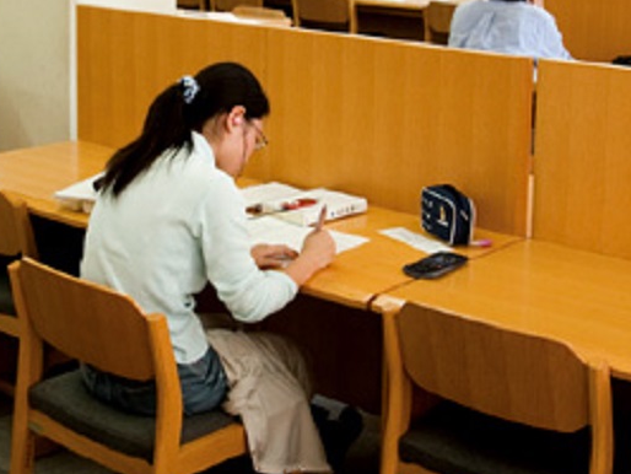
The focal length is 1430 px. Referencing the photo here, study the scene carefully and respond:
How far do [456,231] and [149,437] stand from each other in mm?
878

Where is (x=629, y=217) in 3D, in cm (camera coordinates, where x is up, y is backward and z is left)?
(4, -309, -68)

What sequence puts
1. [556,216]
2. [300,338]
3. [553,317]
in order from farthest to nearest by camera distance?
[300,338]
[556,216]
[553,317]

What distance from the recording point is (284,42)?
3699 mm

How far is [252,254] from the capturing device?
3.05 metres

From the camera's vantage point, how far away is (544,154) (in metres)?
3.21

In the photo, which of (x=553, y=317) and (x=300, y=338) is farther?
(x=300, y=338)

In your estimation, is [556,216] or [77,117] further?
[77,117]

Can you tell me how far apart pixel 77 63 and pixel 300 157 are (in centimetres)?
98

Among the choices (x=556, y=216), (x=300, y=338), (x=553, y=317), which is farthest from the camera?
(x=300, y=338)

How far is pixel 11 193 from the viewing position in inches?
144

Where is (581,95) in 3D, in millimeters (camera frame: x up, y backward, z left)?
(309, -3109, -579)

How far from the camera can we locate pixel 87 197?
346cm

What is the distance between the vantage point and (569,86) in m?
3.12

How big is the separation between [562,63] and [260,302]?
35.1 inches

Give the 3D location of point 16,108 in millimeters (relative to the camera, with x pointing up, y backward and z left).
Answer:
(428, -4794, 998)

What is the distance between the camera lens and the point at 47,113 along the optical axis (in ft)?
15.3

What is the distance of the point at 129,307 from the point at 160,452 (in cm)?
30

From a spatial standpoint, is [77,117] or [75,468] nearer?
[75,468]

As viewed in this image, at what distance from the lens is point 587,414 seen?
2393mm

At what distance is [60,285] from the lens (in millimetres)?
2698

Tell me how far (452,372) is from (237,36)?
1566mm

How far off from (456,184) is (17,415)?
114 cm
